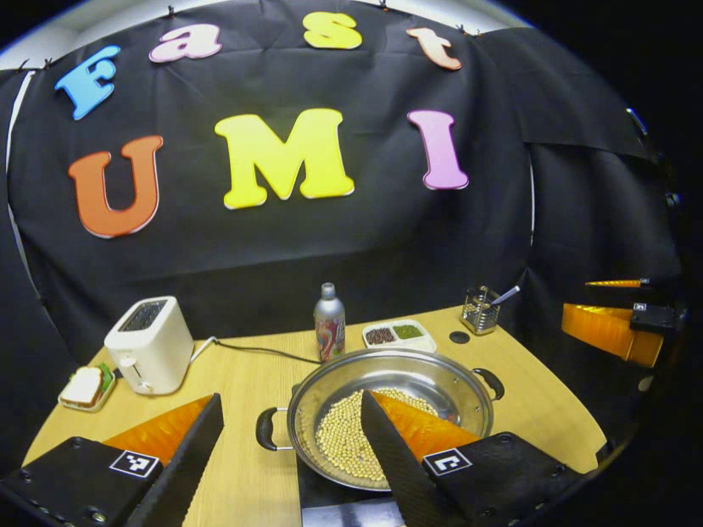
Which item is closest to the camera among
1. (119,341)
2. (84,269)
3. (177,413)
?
(177,413)

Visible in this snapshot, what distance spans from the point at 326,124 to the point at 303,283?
52.3 centimetres

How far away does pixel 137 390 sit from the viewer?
0.354 meters

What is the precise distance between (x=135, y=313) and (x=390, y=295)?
70.4 cm

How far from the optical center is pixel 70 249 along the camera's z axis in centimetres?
45.8

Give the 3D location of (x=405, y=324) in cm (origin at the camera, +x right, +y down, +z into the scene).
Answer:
(14.1, 16.9, 66.1)

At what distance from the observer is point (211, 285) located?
2.176 ft

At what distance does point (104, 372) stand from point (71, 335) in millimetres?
348

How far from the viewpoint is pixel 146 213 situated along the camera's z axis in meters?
0.557

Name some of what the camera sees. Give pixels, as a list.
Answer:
- cooktop (349, 509)
- wooden table (256, 502)

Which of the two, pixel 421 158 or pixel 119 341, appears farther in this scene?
pixel 421 158

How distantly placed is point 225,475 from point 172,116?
926mm

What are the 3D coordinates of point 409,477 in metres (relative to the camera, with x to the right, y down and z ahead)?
(0.025, 0.080, 0.064)

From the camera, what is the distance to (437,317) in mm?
698

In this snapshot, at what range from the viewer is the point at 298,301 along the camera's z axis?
0.749 metres

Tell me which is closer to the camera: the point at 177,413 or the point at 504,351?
the point at 177,413

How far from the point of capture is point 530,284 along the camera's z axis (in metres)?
0.822

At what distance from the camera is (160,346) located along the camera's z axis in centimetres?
39.5
